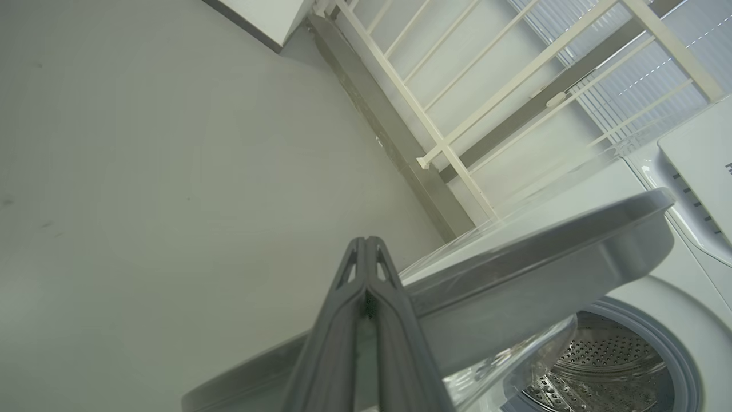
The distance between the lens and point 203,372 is 20.3 in.
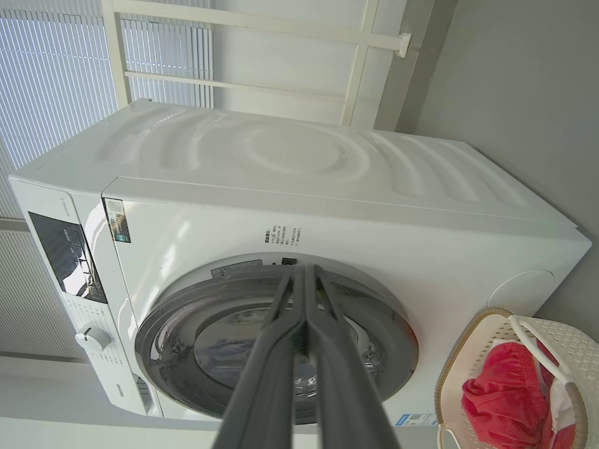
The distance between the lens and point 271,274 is 16.1 in.
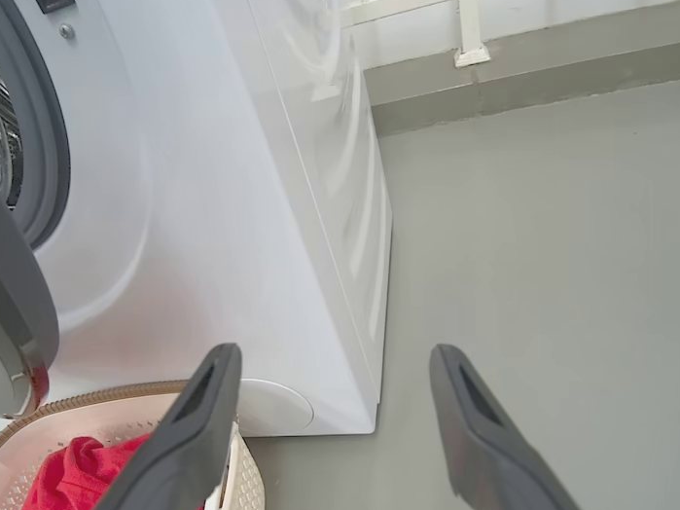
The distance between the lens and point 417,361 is 23.3 in.
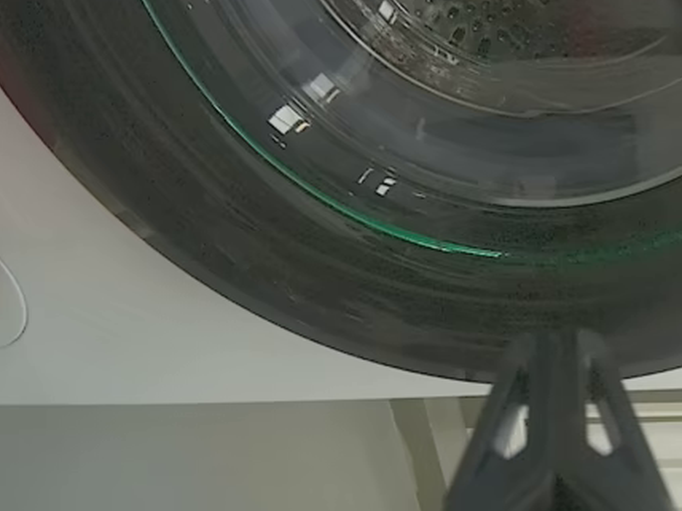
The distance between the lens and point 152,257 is 19.1 in.
